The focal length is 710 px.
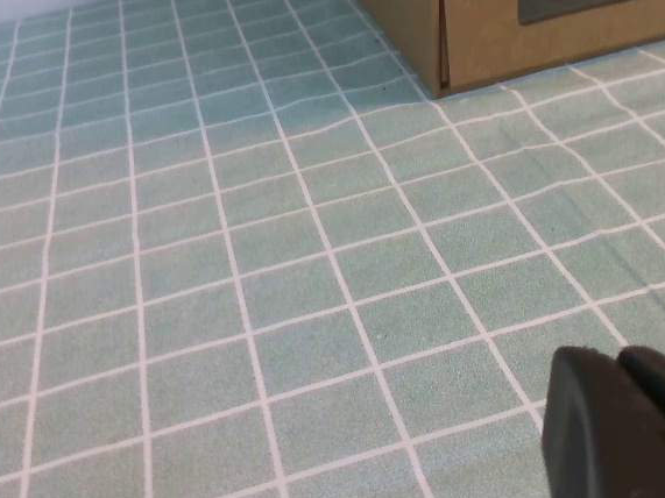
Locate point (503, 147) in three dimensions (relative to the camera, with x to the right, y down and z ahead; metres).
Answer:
(0.091, -0.054, 0.375)

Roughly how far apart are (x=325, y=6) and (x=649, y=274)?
37.1cm

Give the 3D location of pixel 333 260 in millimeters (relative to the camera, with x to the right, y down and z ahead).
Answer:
(1, 5, 327)

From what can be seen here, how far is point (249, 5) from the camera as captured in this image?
597mm

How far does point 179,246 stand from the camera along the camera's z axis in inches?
14.04

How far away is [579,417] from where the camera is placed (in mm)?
96

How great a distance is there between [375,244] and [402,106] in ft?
0.423

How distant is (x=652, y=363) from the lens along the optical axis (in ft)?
0.354

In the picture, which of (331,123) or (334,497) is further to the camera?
(331,123)

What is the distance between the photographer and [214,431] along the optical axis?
0.264 metres

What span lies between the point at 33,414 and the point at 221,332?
8.0 centimetres

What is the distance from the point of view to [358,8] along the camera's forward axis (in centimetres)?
55.1

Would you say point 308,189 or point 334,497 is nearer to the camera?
point 334,497

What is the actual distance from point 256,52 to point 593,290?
32.7cm

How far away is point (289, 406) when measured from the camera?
0.874 ft

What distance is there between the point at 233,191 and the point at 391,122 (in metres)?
0.102

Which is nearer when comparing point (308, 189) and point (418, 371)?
point (418, 371)

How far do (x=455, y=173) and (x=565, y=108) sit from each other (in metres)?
0.083

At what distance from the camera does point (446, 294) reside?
11.71 inches

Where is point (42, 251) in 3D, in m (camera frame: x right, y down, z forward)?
(-0.150, 0.002, 0.372)

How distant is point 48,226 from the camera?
1.279ft
